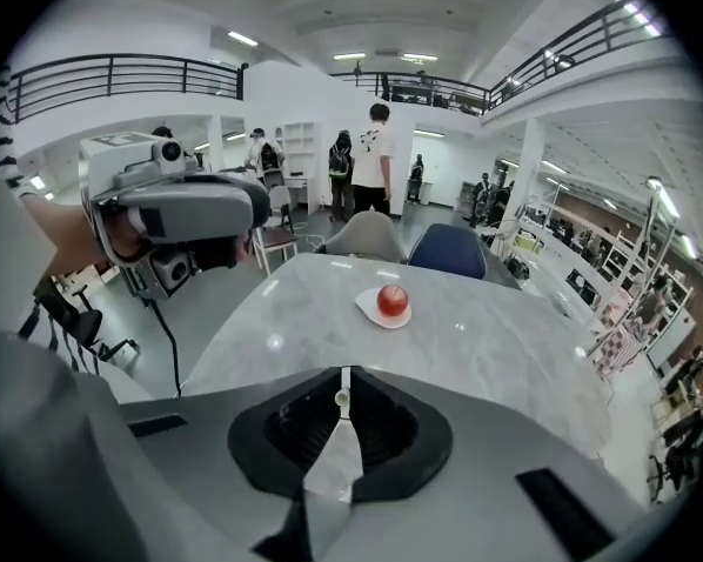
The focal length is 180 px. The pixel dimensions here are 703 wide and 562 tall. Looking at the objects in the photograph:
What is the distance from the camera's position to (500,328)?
1.433ft

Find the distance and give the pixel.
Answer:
(373, 155)

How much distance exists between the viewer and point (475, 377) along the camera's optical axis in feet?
1.06

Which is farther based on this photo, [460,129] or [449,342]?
[460,129]

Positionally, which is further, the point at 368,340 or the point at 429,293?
the point at 429,293

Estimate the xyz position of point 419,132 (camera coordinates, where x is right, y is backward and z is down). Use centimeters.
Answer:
(189.1, -389.5, -409.8)

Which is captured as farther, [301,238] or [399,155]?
[399,155]

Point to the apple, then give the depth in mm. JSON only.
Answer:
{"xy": [393, 300], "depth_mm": 425}

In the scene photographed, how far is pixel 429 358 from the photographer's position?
0.37m

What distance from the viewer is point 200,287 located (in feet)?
5.39

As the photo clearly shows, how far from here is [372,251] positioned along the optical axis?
107.0 cm

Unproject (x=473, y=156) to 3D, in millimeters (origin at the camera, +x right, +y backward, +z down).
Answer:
(3499, -3903, -3533)

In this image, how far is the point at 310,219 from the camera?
329.6cm

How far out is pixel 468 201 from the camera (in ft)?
15.54

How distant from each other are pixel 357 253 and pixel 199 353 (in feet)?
4.81

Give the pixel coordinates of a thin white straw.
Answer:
[342, 396]

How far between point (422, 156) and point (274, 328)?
5817mm

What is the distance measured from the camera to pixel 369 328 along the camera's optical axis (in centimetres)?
43.1

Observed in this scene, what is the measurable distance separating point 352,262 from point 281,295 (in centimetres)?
29.5

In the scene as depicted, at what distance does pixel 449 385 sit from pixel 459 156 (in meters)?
6.03
